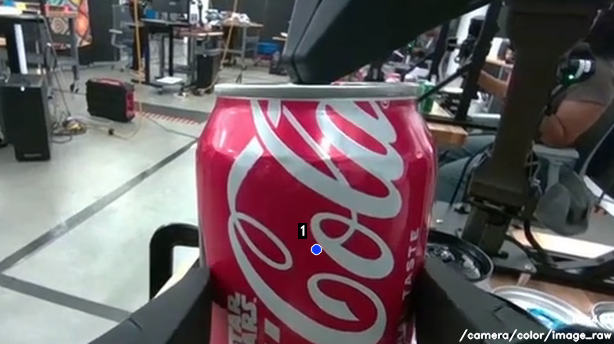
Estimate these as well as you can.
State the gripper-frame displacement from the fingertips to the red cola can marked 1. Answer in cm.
0.4 centimeters to the right, 2.0 centimeters up and 1.9 centimeters back, gripper frame.
